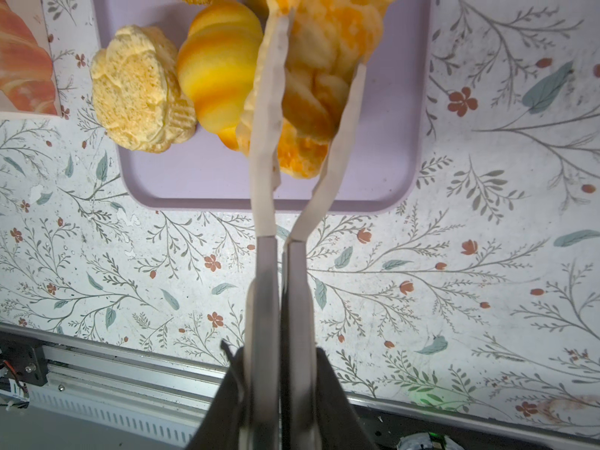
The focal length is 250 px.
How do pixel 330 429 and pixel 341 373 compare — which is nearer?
pixel 330 429

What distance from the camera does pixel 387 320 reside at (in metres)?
0.24

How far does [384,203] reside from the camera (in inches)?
8.23

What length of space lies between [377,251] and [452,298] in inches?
2.85

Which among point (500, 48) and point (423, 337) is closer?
point (500, 48)

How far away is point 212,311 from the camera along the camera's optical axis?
274 mm

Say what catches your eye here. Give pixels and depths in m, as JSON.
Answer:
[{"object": "ribbed roll", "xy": [220, 70], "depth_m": 0.145}, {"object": "pale bun", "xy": [138, 89], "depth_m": 0.171}]

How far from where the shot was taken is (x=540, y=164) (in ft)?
0.63

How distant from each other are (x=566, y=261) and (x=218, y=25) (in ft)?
0.96

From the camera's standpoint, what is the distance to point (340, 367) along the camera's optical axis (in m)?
0.26

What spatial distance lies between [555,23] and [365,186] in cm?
14.9

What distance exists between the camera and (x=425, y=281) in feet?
0.74

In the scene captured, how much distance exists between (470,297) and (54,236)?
1.486 ft

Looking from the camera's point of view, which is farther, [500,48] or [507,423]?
[507,423]

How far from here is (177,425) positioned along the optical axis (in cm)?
32.5

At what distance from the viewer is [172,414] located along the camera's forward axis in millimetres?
322

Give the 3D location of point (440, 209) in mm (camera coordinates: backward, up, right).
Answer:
(-211, 12, 111)

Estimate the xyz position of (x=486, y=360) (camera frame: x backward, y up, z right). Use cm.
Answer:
(-23.6, -11.1, 16.2)
